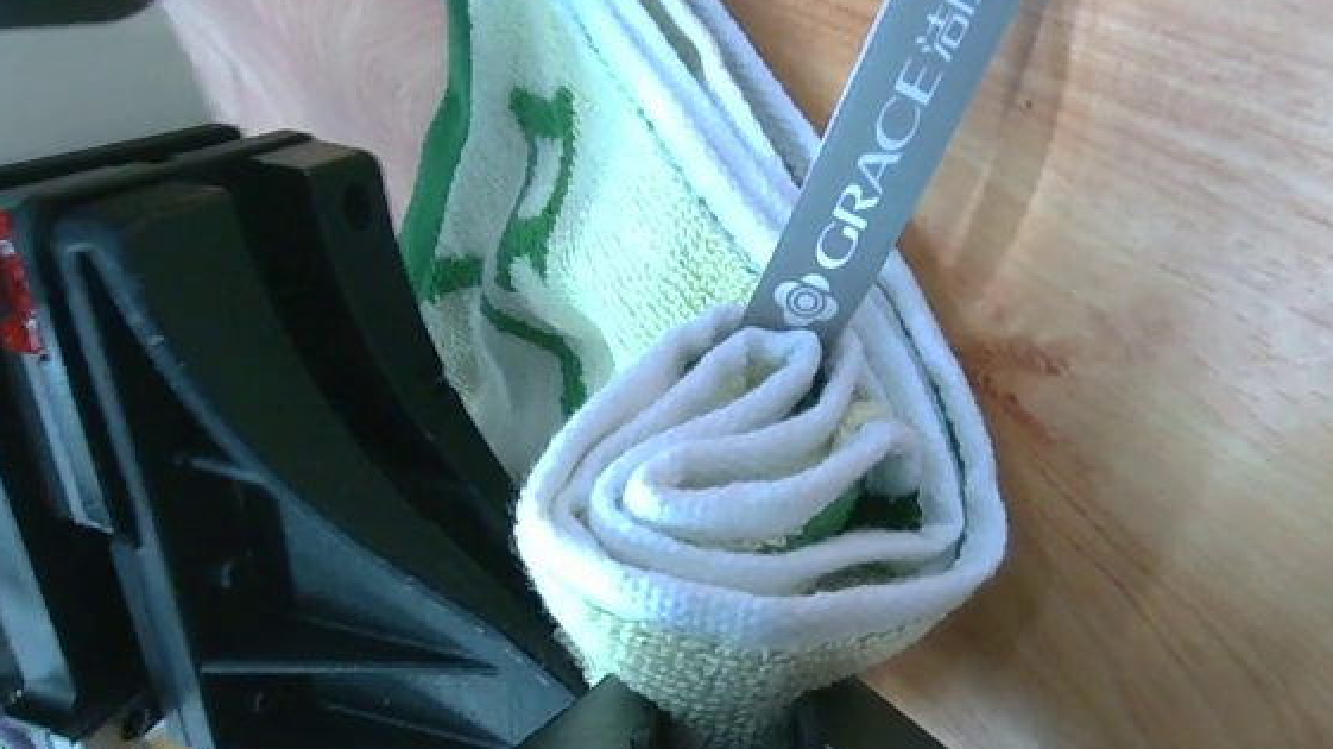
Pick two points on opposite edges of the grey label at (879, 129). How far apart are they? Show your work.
Physical size ≈ 1.3 cm
Opposite edges: (836, 109), (939, 158)
Apparent size = √((939 − 836)² + (158 − 109)²) = 114 px
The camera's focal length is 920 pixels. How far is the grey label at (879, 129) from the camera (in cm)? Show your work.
Depth = focal length × physical size / apparent size = 920 × 1.3 / 114 = 10.5 cm
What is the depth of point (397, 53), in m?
0.252
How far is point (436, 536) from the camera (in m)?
0.155
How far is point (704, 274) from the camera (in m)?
0.138
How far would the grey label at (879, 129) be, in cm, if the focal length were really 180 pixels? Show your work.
Depth = focal length × physical size / apparent size = 180 × 1.3 / 114 = 2.1 cm
